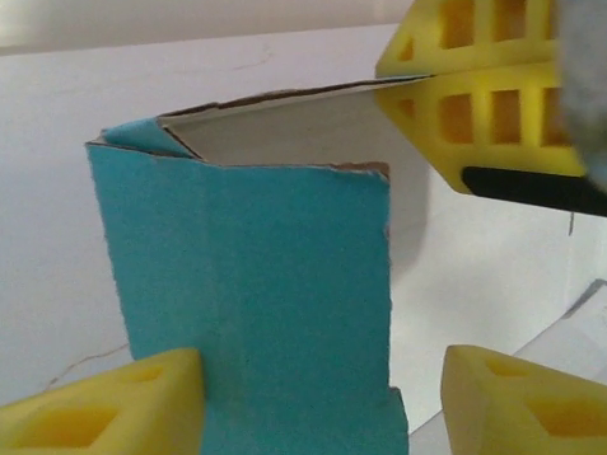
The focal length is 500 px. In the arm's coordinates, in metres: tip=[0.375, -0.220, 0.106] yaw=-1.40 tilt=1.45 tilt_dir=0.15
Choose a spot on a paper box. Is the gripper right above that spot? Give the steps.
Paper box: at (252, 301)
Where the gripper would land: (324, 372)
Gap right in the picture: about -0.015 m
Gap up in the picture: about -0.004 m
Picture right, in the arm's axes = (cos(yaw), sin(yaw)) = (cos(-1.40), sin(-1.40)) = (0.170, -0.985)
Picture up, in the arm's axes = (-sin(yaw), cos(yaw)) = (0.985, 0.170)
Move = gap right * picture right + gap up * picture up = -0.015 * (0.170, -0.985) + (-0.004) * (0.985, 0.170) = (-0.006, 0.014) m
Goal = tip + move = (0.375, -0.220) + (-0.006, 0.014) = (0.369, -0.206) m
Length of the move = sqrt((-0.006)^2 + 0.014^2) = 0.015 m
Lined up (within 0.02 m)? 0.015 < 0.02, so yes
